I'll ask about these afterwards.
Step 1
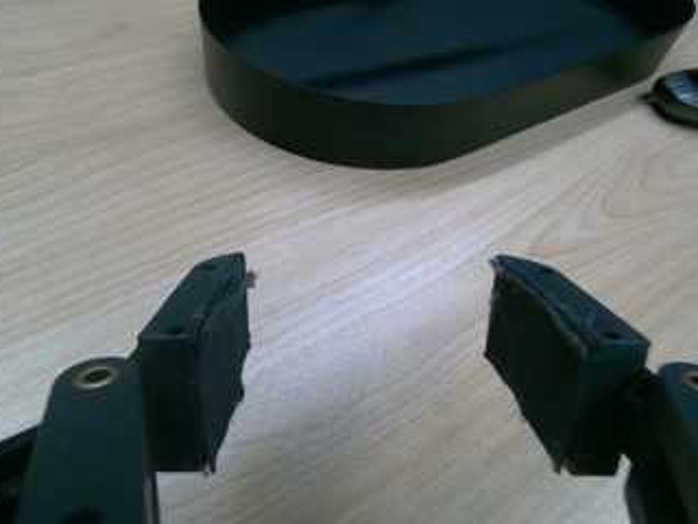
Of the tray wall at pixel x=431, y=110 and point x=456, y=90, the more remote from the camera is point x=456, y=90.
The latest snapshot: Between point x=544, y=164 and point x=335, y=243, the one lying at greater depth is point x=544, y=164.
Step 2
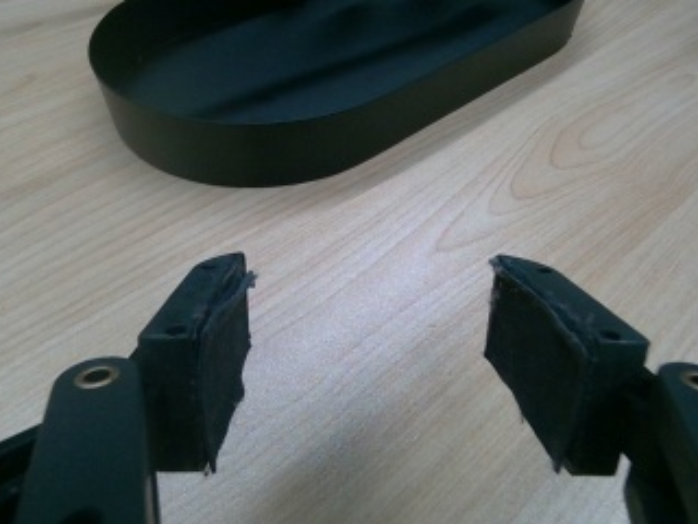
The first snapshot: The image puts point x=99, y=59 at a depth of 21.8 centimetres.
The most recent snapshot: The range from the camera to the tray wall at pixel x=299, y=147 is 18.3 centimetres.
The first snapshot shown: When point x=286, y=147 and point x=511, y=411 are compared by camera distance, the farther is point x=286, y=147.
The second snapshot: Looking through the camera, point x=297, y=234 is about 17.8 centimetres away.
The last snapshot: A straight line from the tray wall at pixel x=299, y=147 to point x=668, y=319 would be 14.2 centimetres long.
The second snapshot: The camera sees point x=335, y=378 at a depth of 14.2 centimetres.
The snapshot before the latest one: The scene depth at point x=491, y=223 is 18.4 centimetres.
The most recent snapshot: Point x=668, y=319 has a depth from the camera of 16.2 centimetres.
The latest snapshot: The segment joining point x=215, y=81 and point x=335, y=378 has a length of 17.4 centimetres.
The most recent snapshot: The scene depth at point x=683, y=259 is 18.0 centimetres.
